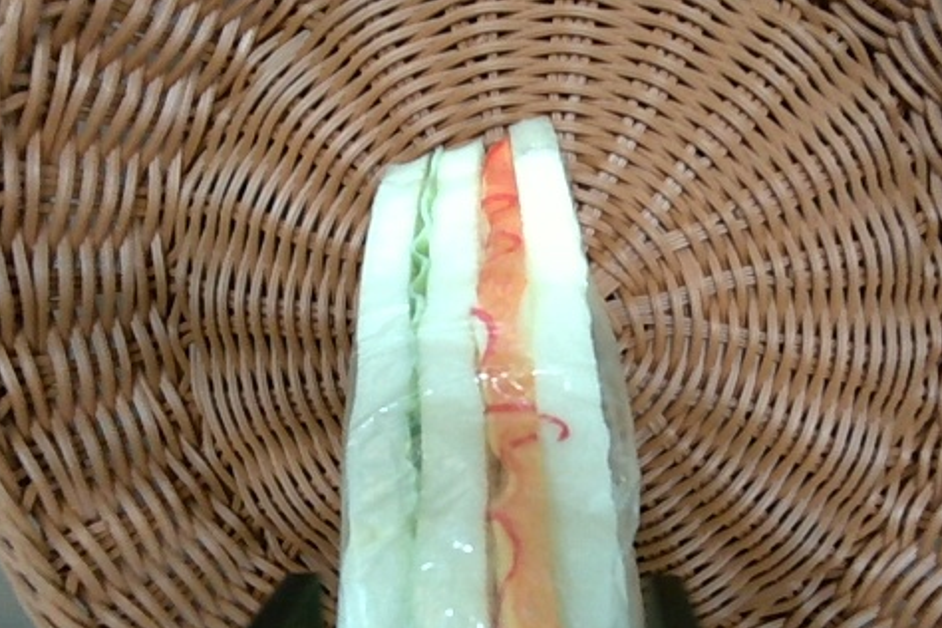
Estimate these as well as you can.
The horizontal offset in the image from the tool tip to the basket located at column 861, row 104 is 4 in right.
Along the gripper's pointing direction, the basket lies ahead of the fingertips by 2 in.
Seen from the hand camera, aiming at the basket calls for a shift up.
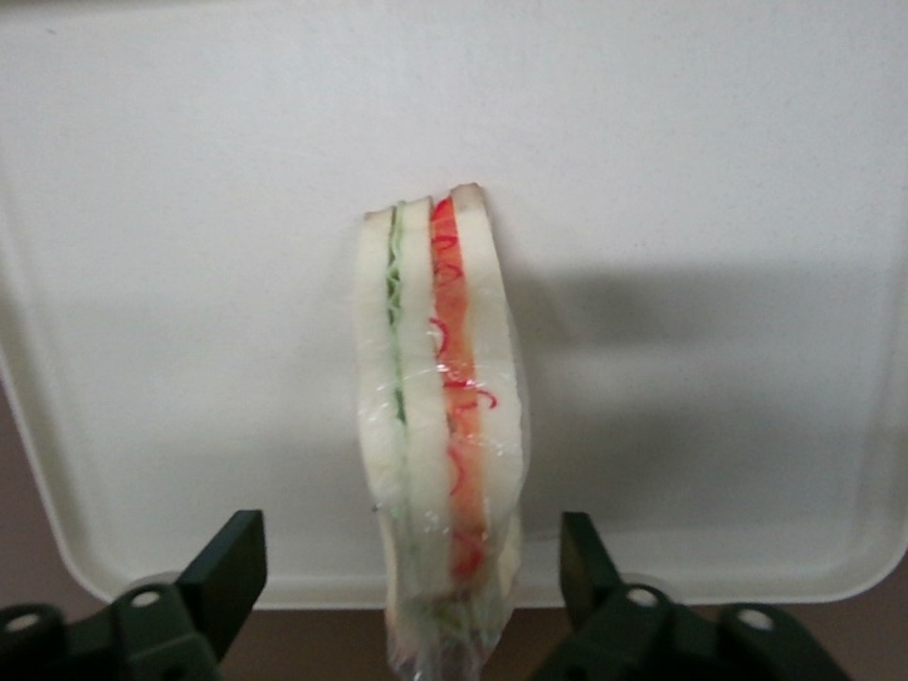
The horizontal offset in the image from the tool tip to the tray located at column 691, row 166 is 4 in right.
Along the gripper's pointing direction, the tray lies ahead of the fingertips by 2 in.
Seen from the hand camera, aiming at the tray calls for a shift up.
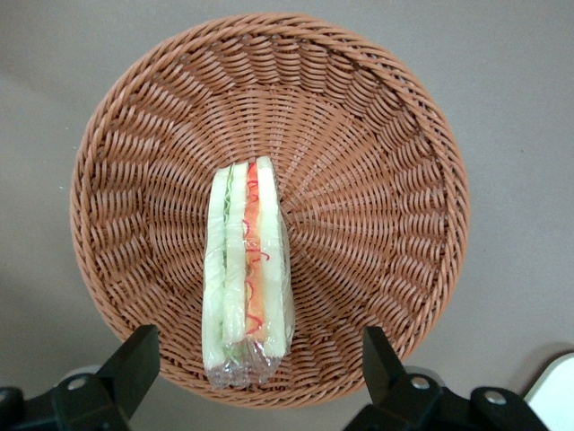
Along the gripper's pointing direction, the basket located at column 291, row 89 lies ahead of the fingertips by 6 in.
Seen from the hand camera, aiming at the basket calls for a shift up.
